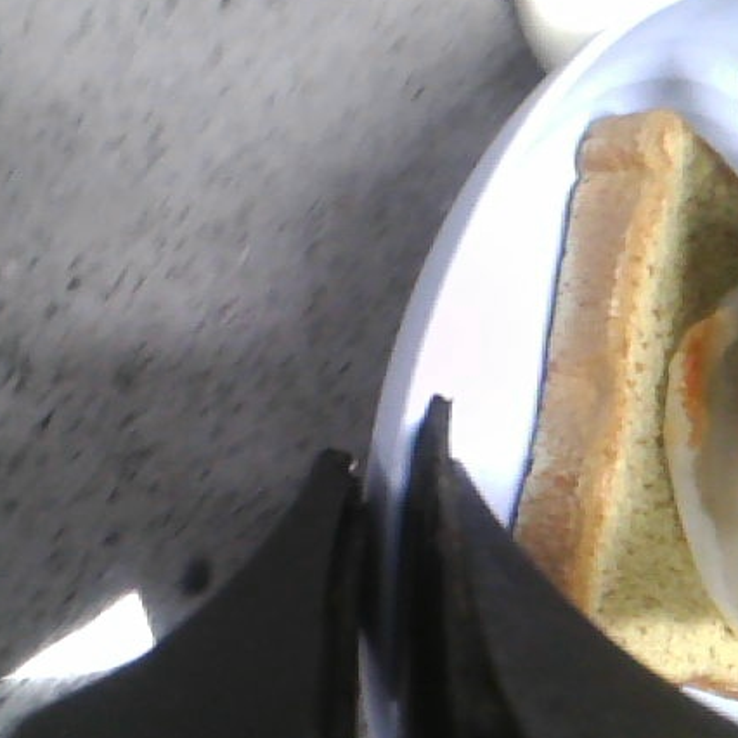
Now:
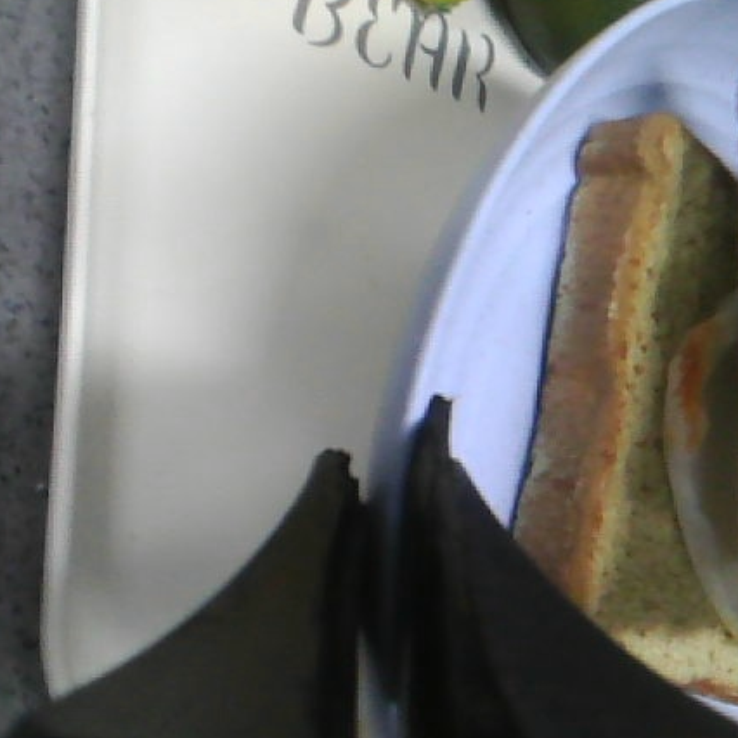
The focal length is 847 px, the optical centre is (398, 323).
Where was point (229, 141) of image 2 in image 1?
out of view
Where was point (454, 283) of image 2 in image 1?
moved
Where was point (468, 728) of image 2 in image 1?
on the gripper
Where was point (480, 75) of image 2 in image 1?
out of view
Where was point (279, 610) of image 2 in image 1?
on the gripper
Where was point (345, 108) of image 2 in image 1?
out of view
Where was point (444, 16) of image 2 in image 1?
out of view
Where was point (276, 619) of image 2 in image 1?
on the gripper
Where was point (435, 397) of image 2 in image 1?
moved
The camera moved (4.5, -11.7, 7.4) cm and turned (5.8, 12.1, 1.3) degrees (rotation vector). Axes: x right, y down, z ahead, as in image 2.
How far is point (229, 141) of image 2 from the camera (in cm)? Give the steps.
Match in image 1: out of view, so can't triangulate
Depth by eye: about 22.4 cm
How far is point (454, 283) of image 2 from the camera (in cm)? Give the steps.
Match in image 1: it moved, so can't triangulate
Depth by eye: about 12.5 cm
